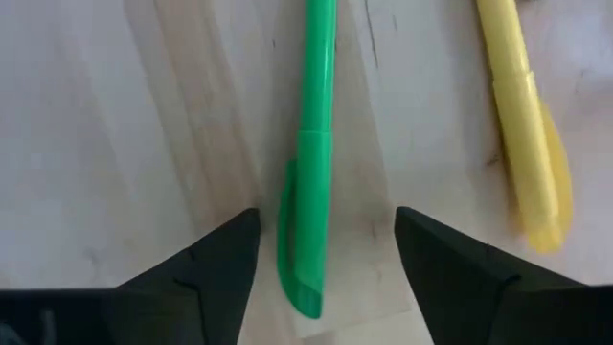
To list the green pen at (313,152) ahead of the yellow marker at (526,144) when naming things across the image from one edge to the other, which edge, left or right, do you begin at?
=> left
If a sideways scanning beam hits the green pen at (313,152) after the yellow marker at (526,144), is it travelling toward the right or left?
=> left
